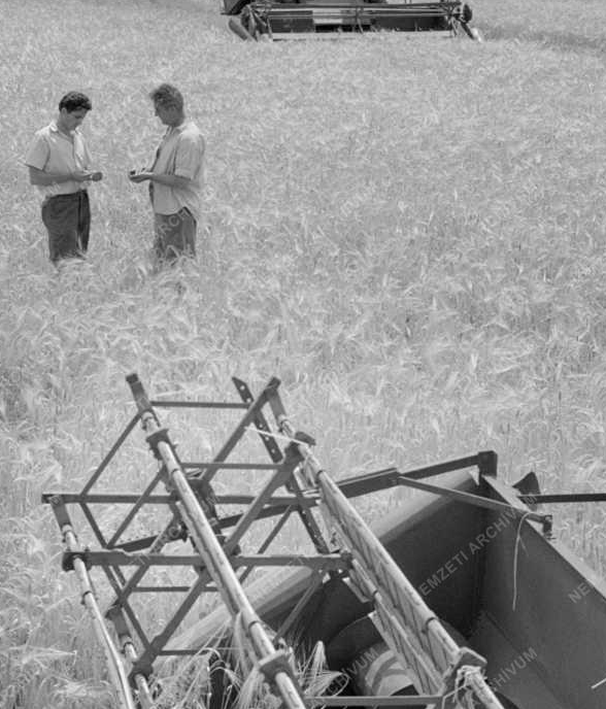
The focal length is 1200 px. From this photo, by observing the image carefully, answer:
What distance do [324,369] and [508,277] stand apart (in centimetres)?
179

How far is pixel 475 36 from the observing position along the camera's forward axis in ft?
69.7

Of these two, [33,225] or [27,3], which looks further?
[27,3]

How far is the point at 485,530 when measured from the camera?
11.7ft

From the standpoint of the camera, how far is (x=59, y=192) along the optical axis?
280 inches

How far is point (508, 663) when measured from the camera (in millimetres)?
3543

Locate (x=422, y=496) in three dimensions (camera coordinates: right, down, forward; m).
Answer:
(0.34, 0.41, 3.50)

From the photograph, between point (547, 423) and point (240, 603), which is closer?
point (240, 603)

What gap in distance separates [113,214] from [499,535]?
234 inches

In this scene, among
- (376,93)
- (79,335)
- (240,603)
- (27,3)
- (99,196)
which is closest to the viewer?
(240,603)

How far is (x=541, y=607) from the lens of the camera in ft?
11.0

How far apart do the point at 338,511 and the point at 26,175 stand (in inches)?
309

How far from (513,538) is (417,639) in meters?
0.81

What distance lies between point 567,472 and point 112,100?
1113 centimetres

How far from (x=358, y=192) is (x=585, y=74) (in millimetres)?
9360

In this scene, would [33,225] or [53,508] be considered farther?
[33,225]

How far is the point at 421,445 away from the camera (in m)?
4.58

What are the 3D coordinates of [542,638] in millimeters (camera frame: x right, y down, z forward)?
(665, 787, 3379)

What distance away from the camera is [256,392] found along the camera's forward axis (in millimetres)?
5240

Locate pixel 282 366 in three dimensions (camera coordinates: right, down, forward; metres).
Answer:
(-0.09, 0.05, 5.51)

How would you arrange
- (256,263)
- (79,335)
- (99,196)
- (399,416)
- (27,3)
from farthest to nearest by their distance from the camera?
(27,3)
(99,196)
(256,263)
(79,335)
(399,416)

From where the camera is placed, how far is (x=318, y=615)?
136 inches

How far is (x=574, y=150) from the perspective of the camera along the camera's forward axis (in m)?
10.9
